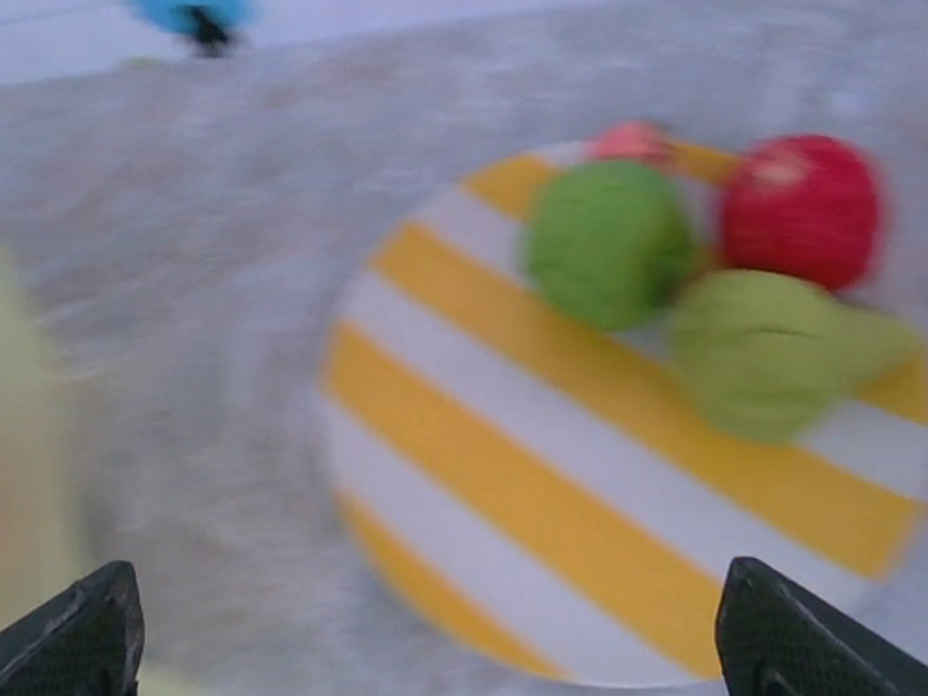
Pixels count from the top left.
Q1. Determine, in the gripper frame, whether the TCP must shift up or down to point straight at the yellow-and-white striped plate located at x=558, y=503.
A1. In the gripper's frame, the vertical direction toward the yellow-and-white striped plate located at x=558, y=503 is down.

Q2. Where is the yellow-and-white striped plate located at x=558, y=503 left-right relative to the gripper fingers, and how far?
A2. For the yellow-and-white striped plate located at x=558, y=503: 54 mm right.

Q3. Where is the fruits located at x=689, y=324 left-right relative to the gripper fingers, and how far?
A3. For the fruits located at x=689, y=324: 100 mm right.

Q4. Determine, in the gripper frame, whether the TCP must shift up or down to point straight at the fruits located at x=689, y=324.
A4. For pointing at the fruits located at x=689, y=324, the required vertical shift in the gripper's frame is down.

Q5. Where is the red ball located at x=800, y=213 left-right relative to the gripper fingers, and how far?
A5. For the red ball located at x=800, y=213: 137 mm right.

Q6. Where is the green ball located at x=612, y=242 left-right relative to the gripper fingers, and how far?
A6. For the green ball located at x=612, y=242: 70 mm right.

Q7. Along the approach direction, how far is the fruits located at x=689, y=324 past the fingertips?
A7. 182 mm.

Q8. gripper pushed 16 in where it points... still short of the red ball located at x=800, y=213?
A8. No

